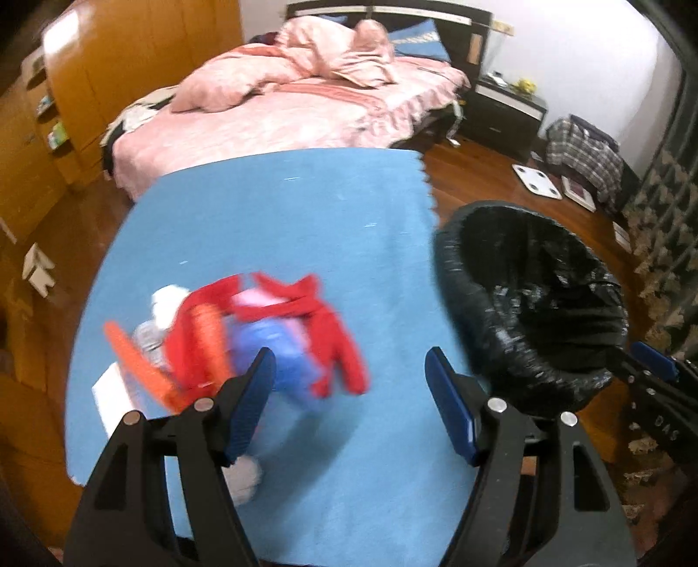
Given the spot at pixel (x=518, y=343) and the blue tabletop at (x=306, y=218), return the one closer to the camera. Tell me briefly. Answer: The closer one is the spot at pixel (x=518, y=343).
